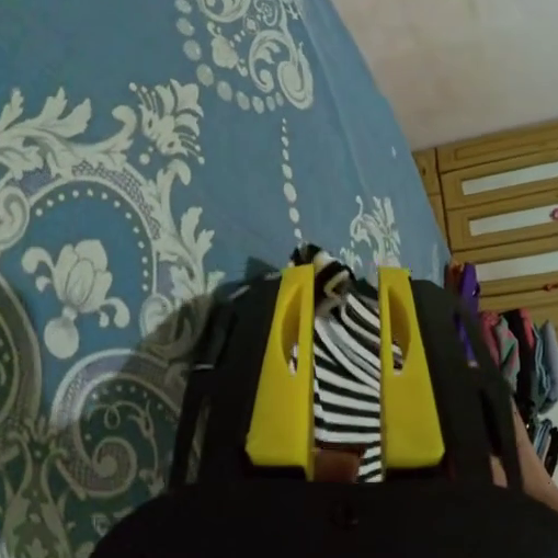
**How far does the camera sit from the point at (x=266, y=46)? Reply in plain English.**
Looking through the camera, the point at (x=266, y=46) is about 30.0 centimeters away.

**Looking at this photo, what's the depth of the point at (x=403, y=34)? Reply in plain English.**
Seen from the camera, the point at (x=403, y=34) lies at a depth of 161.2 centimeters.

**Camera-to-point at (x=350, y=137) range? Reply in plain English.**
The z-distance from the camera to the point at (x=350, y=137) is 43.9 centimeters.

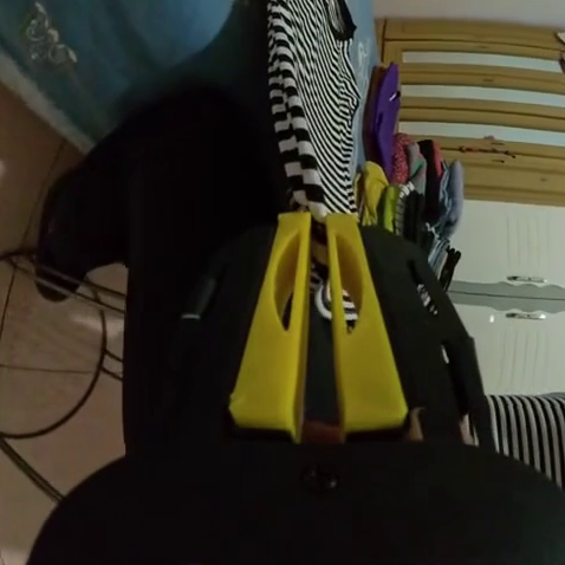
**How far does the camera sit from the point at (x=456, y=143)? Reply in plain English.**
Looking through the camera, the point at (x=456, y=143) is about 191.2 centimeters away.

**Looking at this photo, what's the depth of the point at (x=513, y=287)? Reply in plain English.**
Seen from the camera, the point at (x=513, y=287) lies at a depth of 156.7 centimeters.

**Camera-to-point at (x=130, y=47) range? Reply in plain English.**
The z-distance from the camera to the point at (x=130, y=47) is 26.2 centimeters.

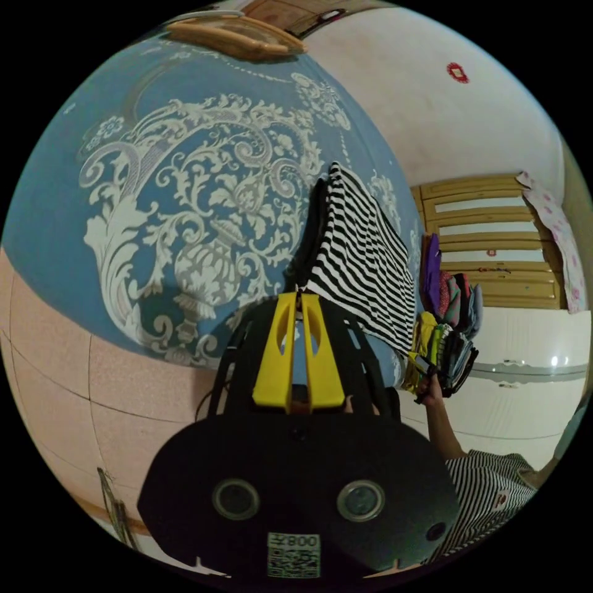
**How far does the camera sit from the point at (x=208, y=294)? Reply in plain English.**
Looking through the camera, the point at (x=208, y=294) is about 16.6 centimeters away.

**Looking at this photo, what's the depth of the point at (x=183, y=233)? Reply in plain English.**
Seen from the camera, the point at (x=183, y=233) lies at a depth of 14.6 centimeters.

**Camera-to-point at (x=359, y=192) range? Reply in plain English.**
The z-distance from the camera to the point at (x=359, y=192) is 33.2 centimeters.

